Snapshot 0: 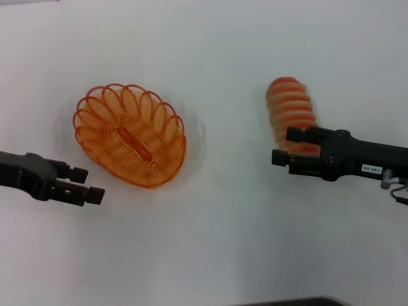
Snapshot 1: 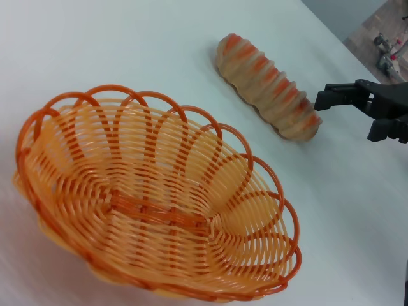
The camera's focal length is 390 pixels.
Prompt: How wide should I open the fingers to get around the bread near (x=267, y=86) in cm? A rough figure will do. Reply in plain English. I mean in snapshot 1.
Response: Around 4 centimetres across.

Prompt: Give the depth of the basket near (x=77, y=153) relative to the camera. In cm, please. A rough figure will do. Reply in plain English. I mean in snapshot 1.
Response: I'd estimate 22 centimetres.

